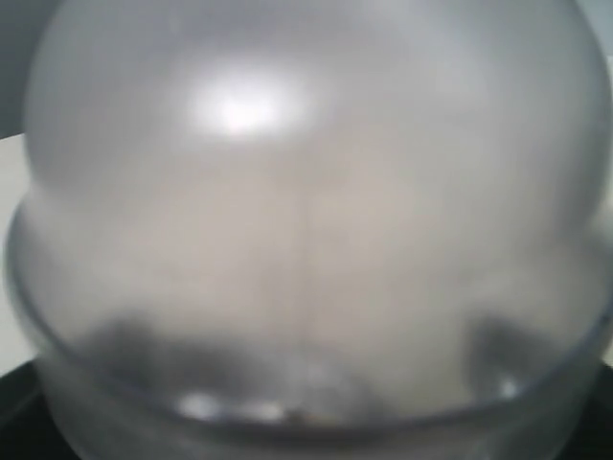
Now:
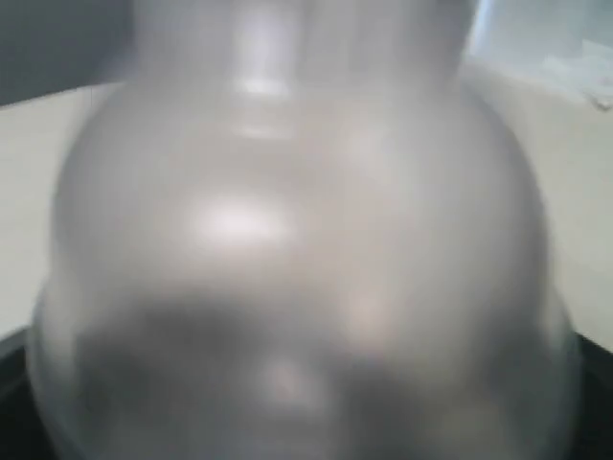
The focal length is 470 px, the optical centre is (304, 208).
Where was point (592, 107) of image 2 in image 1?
out of view
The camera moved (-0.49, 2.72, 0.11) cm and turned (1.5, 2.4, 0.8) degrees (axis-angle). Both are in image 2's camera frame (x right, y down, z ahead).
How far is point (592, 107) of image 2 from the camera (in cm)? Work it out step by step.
Match in image 1: out of view, so can't triangulate
Estimated depth ≈ 66.3 cm
